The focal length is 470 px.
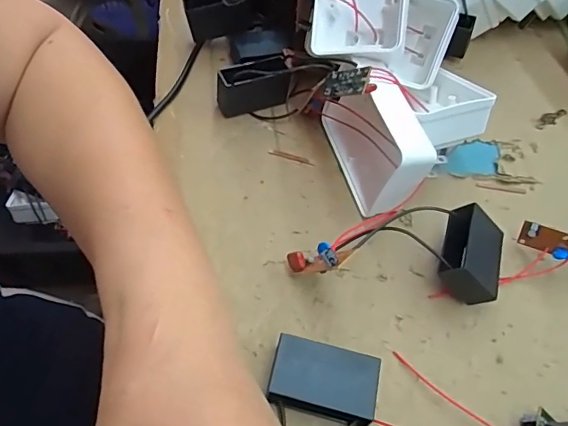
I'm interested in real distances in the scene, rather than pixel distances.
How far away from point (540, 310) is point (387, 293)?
0.08m

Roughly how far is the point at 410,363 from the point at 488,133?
0.19 meters

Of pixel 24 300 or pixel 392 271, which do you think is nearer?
pixel 392 271

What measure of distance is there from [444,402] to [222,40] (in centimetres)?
29.8

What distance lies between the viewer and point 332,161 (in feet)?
1.02

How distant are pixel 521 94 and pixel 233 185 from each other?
243 millimetres

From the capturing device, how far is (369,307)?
25.4 cm

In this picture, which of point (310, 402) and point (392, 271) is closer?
point (310, 402)

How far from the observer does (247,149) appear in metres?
0.32

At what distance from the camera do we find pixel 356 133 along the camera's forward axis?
30.6cm

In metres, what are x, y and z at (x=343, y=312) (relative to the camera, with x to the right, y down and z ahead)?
(0.032, 0.053, 0.251)

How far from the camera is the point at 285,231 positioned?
0.28 meters

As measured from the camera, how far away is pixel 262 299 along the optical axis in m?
0.25

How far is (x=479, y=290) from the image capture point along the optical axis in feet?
0.80

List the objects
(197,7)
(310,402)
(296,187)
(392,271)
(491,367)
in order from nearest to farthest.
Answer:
(310,402) < (491,367) < (392,271) < (296,187) < (197,7)

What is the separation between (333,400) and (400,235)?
4.29 inches

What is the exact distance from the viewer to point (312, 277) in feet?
0.86

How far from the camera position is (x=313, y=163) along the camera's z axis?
31.1 cm

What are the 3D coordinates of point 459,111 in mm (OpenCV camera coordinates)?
(102, -59, 276)

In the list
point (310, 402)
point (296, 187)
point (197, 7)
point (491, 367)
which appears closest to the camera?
point (310, 402)

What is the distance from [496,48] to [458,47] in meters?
0.06

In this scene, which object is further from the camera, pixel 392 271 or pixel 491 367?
pixel 392 271

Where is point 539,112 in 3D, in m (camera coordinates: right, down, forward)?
(0.194, -0.076, 0.359)
